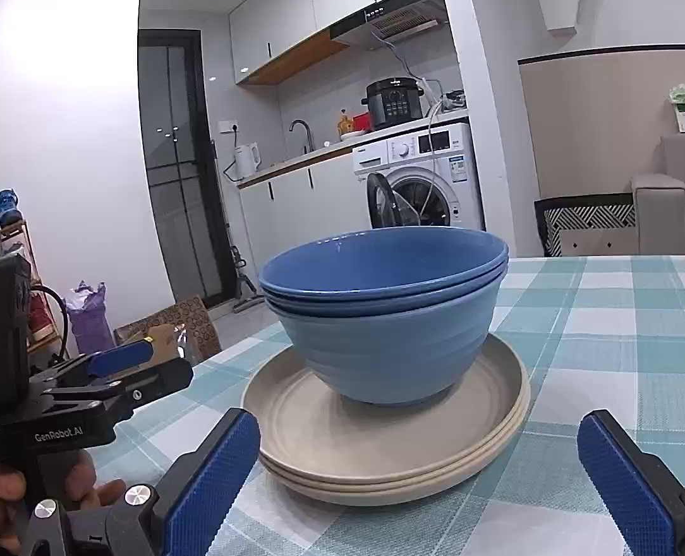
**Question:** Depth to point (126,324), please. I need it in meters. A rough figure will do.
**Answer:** about 1.6 m

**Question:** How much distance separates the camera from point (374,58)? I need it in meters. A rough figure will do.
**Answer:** about 2.3 m

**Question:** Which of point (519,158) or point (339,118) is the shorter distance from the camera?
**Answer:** point (519,158)

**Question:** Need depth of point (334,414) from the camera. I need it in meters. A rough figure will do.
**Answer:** about 0.3 m

